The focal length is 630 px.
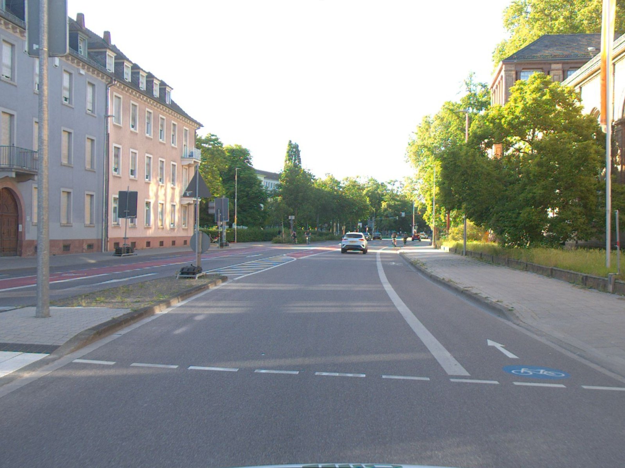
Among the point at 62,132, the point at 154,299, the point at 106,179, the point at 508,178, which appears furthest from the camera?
the point at 106,179

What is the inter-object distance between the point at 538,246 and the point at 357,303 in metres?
15.0

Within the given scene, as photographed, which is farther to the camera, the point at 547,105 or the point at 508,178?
the point at 508,178

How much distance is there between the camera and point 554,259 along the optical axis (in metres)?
21.4

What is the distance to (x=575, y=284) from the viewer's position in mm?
17757

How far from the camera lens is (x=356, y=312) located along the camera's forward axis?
12.1 metres

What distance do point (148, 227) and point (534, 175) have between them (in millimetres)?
32532

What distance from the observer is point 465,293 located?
16.6 m

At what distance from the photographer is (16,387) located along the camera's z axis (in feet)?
19.4

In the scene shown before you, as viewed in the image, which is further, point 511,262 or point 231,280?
point 511,262

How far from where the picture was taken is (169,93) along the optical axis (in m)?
55.7

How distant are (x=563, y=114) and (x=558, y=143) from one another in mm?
4418

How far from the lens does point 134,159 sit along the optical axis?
47.5m

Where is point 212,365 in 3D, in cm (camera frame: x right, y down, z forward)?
(-113, 140, 710)

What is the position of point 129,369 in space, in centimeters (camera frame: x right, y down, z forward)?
(-194, 138, 675)

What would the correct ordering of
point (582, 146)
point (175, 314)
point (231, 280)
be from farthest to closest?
point (582, 146) → point (231, 280) → point (175, 314)

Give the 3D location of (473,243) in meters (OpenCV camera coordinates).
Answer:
(10.69, 0.59, 41.70)

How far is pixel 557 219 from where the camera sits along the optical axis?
25.8 m

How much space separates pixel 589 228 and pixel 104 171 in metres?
30.3

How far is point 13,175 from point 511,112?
2385cm

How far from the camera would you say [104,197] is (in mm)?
41845

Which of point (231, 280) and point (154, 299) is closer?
point (154, 299)

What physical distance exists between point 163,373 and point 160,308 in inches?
179
